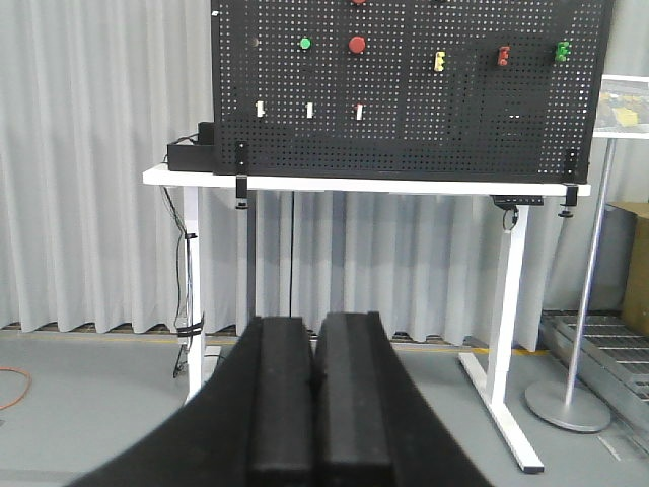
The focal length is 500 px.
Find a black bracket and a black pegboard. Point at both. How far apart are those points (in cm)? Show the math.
Black bracket: pixel (241, 146), depth ≈ 129.5 cm
Black pegboard: pixel (479, 121), depth ≈ 129.6 cm
Difference in the image plane ≈ 61.4 cm
Depth difference = 129.6 - 129.5 = 0.1 cm
Distance = √(difference in the image plane² + depth difference²) = √(61.4² + 0.1²) = 61.4 cm
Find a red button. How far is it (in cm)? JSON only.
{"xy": [357, 45], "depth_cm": 122.1}
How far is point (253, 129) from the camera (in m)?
1.29
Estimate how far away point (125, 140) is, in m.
2.00
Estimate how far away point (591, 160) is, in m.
2.12
